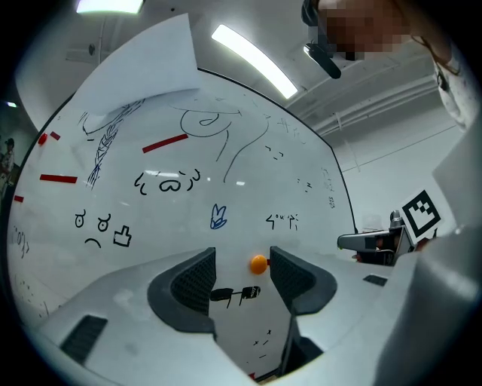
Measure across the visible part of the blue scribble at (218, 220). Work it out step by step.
Physical size ~ 3.0 cm
Opposite edges: (217, 228), (220, 208)
Size in the image = sqrt((220 - 217)**2 + (228 - 208)**2) = 20 px
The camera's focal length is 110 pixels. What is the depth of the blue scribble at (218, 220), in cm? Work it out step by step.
Depth = focal length * physical size / size in the image = 110 * 3.0 / 20 = 16.5 cm
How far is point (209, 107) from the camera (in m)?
0.234
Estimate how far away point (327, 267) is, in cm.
5.9
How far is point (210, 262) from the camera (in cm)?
9.8
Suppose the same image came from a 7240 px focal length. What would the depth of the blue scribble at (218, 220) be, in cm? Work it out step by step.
Depth = focal length * physical size / size in the image = 7240 * 3.0 / 20 = 1086.0 cm
